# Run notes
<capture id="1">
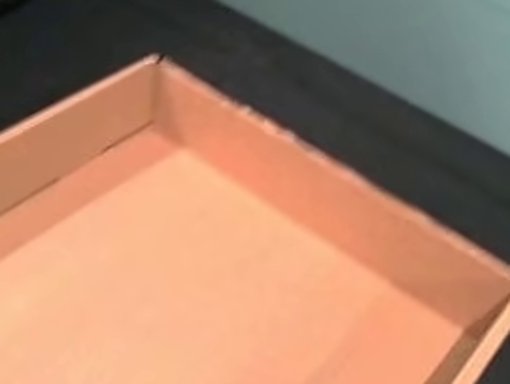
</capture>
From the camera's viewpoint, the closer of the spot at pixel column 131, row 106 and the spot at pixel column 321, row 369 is the spot at pixel column 321, row 369.
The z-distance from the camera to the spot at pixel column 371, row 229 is 33.0cm.
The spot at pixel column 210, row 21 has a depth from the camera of 47.2cm.
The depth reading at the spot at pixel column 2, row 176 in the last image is 30.8cm.
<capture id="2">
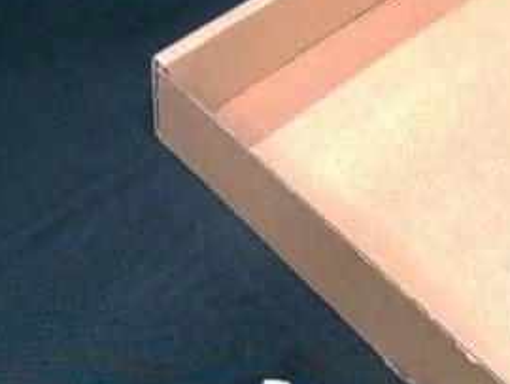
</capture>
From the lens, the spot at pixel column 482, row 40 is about 31.6cm away.
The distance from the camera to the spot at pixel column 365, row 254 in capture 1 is 33.8cm.
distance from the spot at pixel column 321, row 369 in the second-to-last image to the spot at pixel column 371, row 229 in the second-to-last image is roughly 6.8cm
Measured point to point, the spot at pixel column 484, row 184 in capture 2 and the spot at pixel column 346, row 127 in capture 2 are 5.2cm apart.
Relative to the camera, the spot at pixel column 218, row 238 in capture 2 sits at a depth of 25.0cm.
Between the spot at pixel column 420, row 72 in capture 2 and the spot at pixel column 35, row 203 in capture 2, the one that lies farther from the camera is the spot at pixel column 420, row 72 in capture 2.
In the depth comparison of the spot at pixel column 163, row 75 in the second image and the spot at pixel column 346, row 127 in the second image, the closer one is the spot at pixel column 163, row 75 in the second image.
